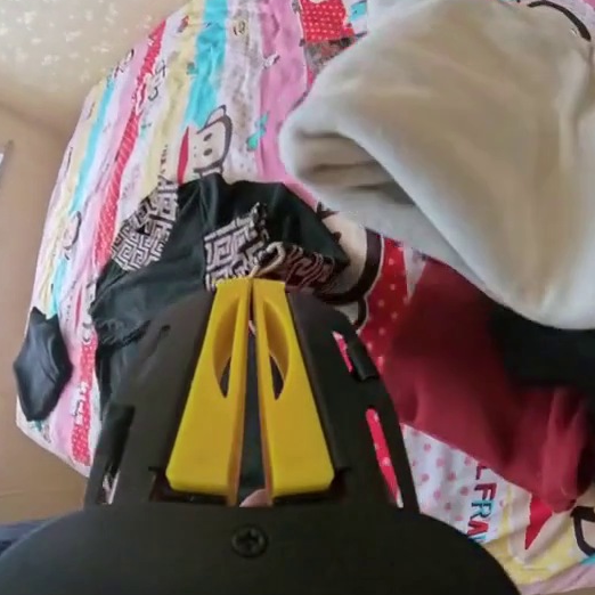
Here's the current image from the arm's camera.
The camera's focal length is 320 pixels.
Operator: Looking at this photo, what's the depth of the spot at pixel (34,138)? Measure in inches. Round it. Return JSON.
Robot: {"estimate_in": 48}
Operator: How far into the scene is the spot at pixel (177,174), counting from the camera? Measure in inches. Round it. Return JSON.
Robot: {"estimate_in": 23}
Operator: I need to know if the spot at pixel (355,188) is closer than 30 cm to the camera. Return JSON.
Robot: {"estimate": true}
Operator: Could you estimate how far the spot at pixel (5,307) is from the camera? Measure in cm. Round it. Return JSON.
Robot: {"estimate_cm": 107}
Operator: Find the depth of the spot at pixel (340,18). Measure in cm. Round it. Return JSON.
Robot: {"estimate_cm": 47}
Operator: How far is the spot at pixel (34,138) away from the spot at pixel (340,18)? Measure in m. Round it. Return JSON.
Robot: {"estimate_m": 1.72}
